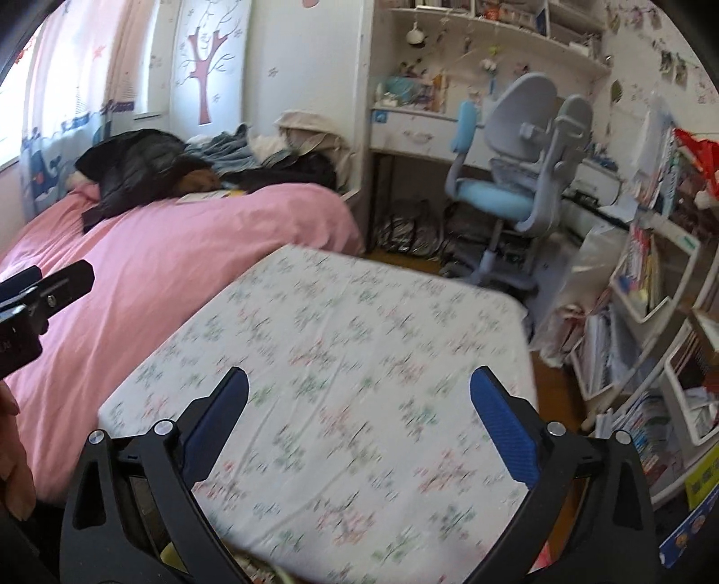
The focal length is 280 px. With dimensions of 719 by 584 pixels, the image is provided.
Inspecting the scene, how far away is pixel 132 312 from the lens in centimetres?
31.1

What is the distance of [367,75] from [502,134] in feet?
1.987

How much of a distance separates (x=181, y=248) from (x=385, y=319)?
39.6 cm

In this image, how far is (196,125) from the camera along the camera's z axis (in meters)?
1.187

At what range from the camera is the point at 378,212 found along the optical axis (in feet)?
4.791

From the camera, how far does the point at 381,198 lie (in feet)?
4.870

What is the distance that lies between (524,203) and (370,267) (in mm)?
551

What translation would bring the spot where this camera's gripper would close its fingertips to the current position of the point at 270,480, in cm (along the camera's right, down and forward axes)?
(-8.1, 13.6, 7.2)

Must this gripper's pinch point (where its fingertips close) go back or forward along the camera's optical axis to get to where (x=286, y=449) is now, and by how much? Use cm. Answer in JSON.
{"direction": "forward", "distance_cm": 10.2}

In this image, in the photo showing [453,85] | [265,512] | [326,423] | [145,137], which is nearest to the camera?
[265,512]

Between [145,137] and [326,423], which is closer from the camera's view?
[326,423]

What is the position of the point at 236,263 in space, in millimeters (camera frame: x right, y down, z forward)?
(-224, -52, 474)

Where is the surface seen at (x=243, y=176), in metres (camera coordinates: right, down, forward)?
(-0.406, -0.408, 0.865)

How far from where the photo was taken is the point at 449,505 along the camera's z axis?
0.611 feet

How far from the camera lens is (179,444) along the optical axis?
6.1 centimetres

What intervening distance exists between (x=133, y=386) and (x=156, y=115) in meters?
1.746

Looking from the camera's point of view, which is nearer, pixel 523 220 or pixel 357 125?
pixel 523 220

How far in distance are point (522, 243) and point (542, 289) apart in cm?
43.7

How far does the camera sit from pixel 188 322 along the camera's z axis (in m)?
0.359

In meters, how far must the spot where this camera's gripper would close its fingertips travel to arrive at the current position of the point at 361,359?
0.221

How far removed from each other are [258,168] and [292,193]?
0.270 metres

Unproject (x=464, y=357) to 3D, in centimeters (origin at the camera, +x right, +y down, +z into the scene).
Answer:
(14.6, 9.1, 35.2)

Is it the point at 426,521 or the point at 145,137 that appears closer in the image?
the point at 426,521

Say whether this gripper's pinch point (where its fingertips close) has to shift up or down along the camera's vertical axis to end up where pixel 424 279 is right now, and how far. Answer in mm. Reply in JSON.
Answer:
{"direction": "up", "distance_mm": 59}

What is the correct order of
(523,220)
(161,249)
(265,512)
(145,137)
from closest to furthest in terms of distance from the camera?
(265,512) → (161,249) → (523,220) → (145,137)

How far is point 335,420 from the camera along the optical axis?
0.267m

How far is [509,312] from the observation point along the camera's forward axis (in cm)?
43.9
